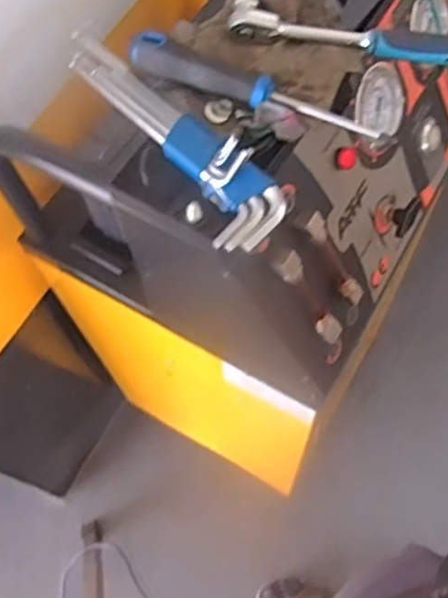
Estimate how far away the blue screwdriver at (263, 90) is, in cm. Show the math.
Edge pixels: (131, 43), (381, 145)
Real size across the view ≈ 20.0 cm
Size in the image = √((381 - 131)² + (145 - 43)²) = 270 px
Focal length ≈ 670 px
Depth = focal length · real size / size in the image = 670 · 20.0 / 270 = 49.6 cm
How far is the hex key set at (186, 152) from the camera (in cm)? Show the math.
Edge pixels: (81, 36), (265, 245)
Real size across the view ≈ 19.9 cm
Size in the image = √((265 - 81)² + (245 - 36)²) = 278 px
Depth = focal length · real size / size in the image = 670 · 19.9 / 278 = 48.0 cm
